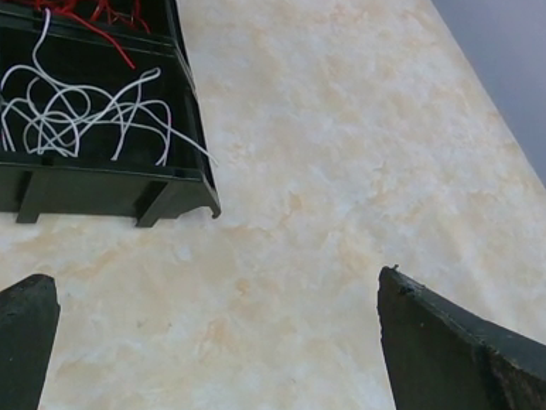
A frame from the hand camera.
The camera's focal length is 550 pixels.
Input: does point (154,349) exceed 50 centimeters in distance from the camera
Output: No
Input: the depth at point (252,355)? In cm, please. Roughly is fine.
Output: 43
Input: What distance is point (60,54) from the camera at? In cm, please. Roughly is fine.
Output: 39
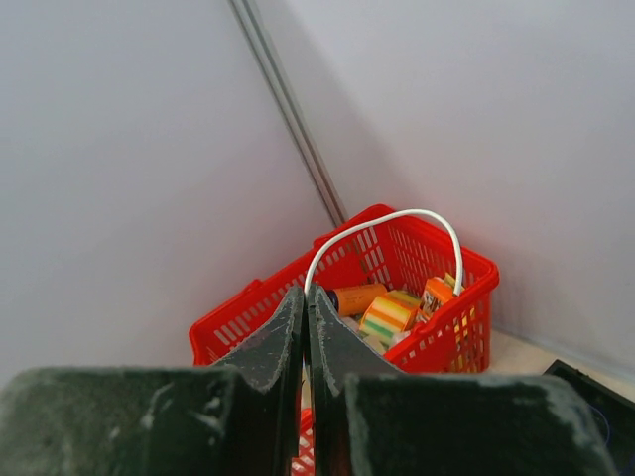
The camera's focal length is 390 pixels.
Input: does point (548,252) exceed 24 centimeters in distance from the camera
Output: Yes
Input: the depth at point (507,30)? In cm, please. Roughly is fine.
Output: 41
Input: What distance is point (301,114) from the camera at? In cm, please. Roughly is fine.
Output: 77
